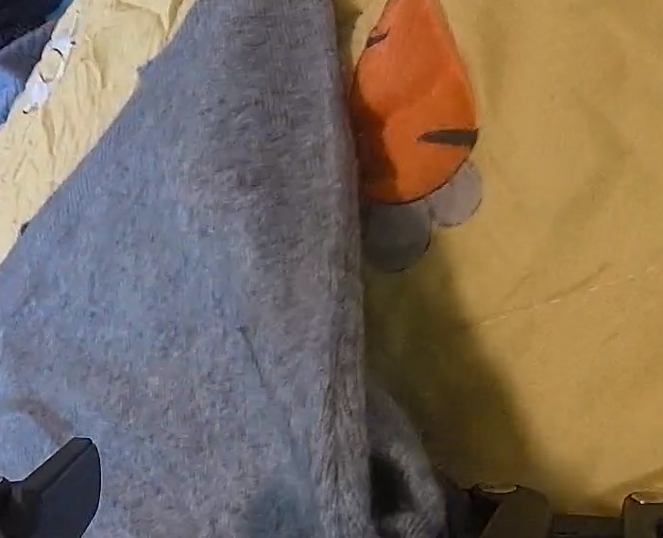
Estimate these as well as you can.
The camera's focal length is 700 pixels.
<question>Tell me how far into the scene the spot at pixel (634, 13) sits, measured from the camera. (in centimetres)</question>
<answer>approx. 14.0 cm</answer>
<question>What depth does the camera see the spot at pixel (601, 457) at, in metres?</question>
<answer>approx. 0.120 m</answer>
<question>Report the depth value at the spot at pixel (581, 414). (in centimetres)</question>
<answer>approx. 12.6 cm</answer>
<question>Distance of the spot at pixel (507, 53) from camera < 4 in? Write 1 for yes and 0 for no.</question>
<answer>0</answer>
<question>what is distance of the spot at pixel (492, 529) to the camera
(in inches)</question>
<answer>approx. 3.4 in</answer>
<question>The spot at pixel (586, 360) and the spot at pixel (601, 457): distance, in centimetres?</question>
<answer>approx. 1.9 cm</answer>
